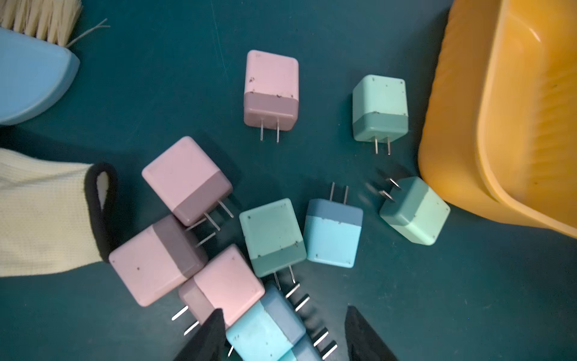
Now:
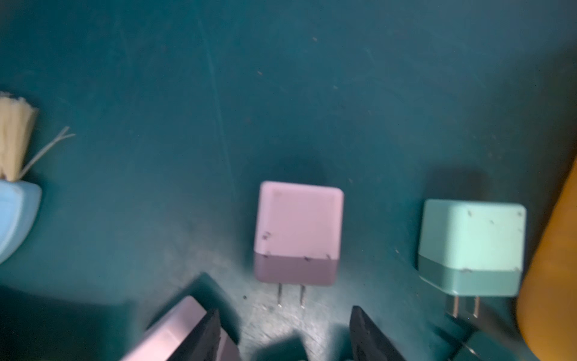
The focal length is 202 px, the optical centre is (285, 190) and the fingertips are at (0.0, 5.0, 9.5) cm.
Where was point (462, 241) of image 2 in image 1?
[371, 95]
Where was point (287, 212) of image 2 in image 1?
[265, 67]
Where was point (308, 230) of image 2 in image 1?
[278, 79]
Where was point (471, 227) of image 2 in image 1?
[374, 87]
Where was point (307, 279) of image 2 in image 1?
[279, 111]
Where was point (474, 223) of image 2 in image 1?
[376, 84]
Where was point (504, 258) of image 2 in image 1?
[397, 107]
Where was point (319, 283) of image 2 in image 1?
[288, 114]
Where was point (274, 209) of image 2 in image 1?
[256, 64]
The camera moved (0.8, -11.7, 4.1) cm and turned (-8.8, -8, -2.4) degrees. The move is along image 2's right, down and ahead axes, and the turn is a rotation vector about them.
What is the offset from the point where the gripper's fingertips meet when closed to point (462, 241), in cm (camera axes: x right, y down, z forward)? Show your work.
Same point in image 1: (371, 95)
Lens distortion: small
With the camera's turn undone = (371, 95) rotated by (8.8, 8, 2.4) degrees = (423, 49)
Disparity in y = 49 - 241 = -192 px
Pixels from centre = 49 - 190 = -141 px
Depth = (focal length * move down - pixels from centre * move ahead) / disparity = (202 * (-11.7) - (-141) * 4.1) / (-192) = (-2363.4 - (-578.1)) / (-192) = -1785.3 / (-192) = 9.3 cm
Right of the camera ~ 8.2 cm
Down from the camera ~ 2.1 cm
Offset = (right, down, depth) - fingertips = (8.2, 2.1, 9.3) - (0.0, 5.0, 9.5) = (8.2, -2.9, -0.2) cm
Would the fingertips close on that exact spot? no
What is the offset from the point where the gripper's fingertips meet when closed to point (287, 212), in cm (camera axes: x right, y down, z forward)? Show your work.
Same point in image 1: (265, 67)
Lens distortion: small
With the camera's turn undone = (265, 67) rotated by (8.8, 8, 2.4) degrees = (299, 20)
Disparity in y = 20 - 212 = -192 px
Pixels from centre = 20 - 190 = -170 px
Depth = (focal length * move down - pixels from centre * move ahead) / disparity = (202 * (-11.7) - (-170) * 4.1) / (-192) = (-2363.4 - (-697)) / (-192) = -1666.4 / (-192) = 8.7 cm
Right of the camera = (x - centre x) * depth / focal length = (287 - 285) * 8.7 / 202 = 0.1 cm
Down from the camera = (y - centre y) * depth / focal length = (212 - 190) * 8.7 / 202 = 0.9 cm
Offset = (right, down, depth) - fingertips = (0.1, 0.9, 8.7) - (0.0, 5.0, 9.5) = (0.1, -4.1, -0.8) cm
Would the fingertips close on that exact spot? no
